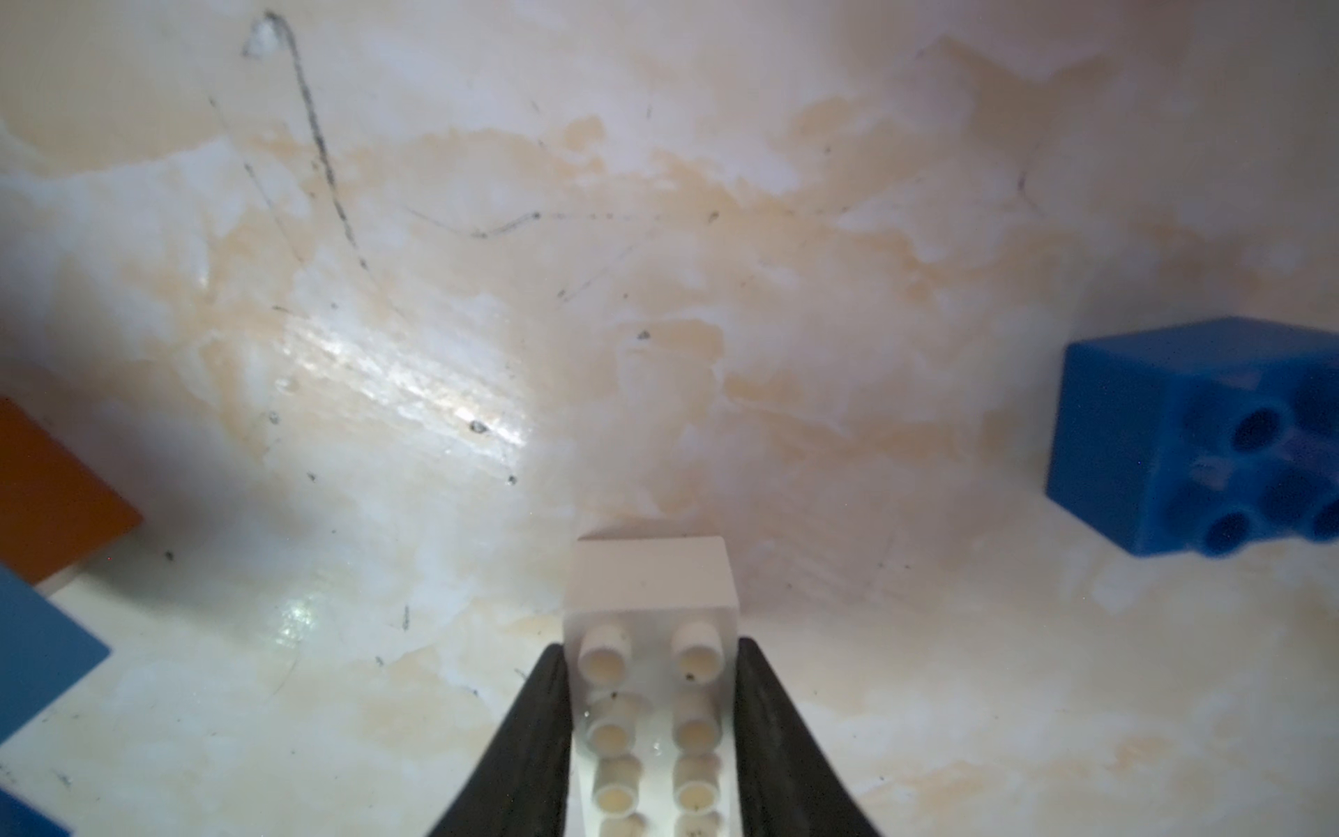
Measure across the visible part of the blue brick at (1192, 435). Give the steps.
True size: about 3.6 cm
Edges: (1192, 323), (1192, 549)
Size in pixels = 549 - 323 = 226 px
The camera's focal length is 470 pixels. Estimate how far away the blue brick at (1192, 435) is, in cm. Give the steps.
Depth = focal length * true size / size in pixels = 470 * 3.6 / 226 = 7.5 cm
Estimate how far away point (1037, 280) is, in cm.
8.5
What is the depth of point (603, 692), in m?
0.085
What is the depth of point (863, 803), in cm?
12.6
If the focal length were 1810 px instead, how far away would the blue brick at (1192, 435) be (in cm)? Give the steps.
Depth = focal length * true size / size in pixels = 1810 * 3.6 / 226 = 28.8 cm
